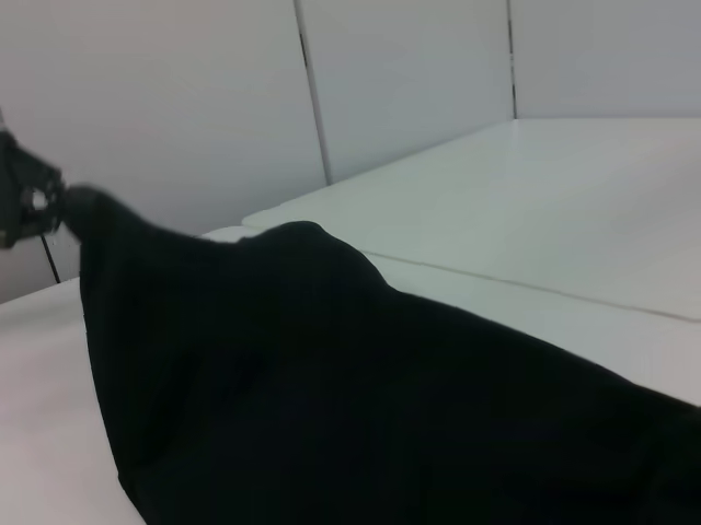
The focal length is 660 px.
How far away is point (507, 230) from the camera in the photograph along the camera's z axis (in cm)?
64.8

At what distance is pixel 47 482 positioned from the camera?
15.08 inches

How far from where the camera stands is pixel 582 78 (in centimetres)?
107.3

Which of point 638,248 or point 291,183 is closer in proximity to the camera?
point 638,248

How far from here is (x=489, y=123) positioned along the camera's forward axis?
1171 mm

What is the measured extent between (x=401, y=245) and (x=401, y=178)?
0.293 metres

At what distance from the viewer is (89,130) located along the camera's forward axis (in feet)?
2.602

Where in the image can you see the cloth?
(330, 383)

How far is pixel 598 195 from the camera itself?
701 mm

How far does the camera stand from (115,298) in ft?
1.452

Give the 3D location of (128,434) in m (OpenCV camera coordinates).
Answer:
(-0.129, 0.096, 0.377)

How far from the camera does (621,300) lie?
0.462 metres

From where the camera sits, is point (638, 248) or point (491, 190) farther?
point (491, 190)

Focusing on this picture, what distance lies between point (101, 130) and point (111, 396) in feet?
1.616

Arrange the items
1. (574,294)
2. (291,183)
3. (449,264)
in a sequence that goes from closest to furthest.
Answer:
1. (574,294)
2. (449,264)
3. (291,183)

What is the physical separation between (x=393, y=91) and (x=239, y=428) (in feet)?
2.536

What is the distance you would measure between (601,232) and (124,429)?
0.430 metres

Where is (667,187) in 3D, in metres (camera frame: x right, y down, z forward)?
(0.317, -0.079, 0.685)
